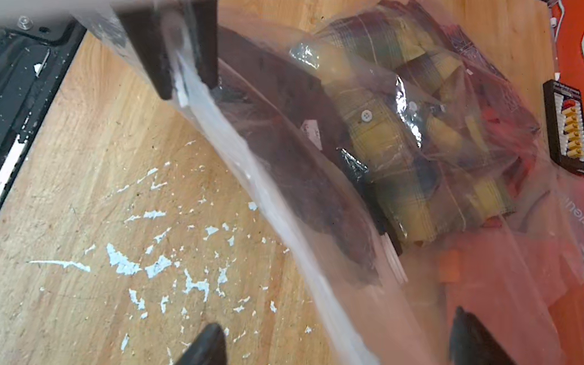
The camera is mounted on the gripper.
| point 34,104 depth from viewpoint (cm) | 42.6 |
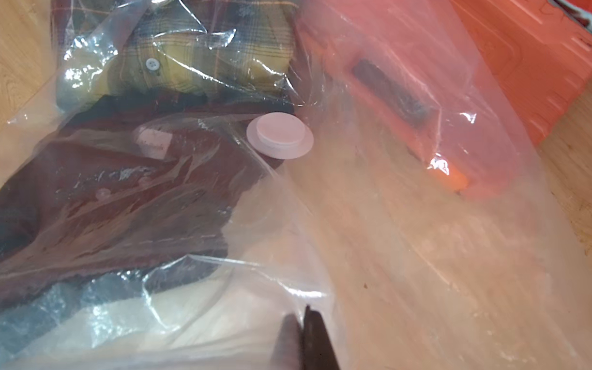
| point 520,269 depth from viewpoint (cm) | 33.3 |
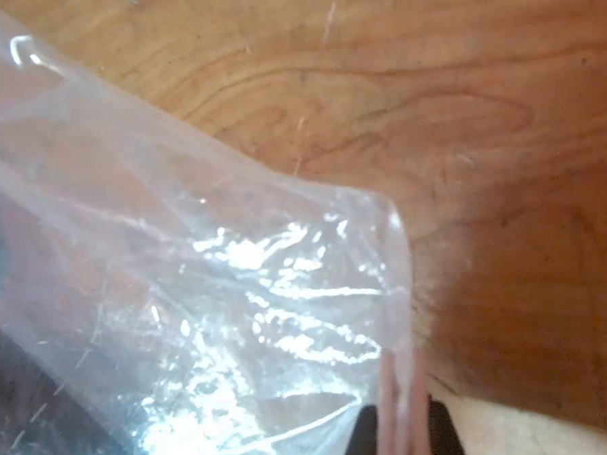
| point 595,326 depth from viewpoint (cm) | 7.5 |
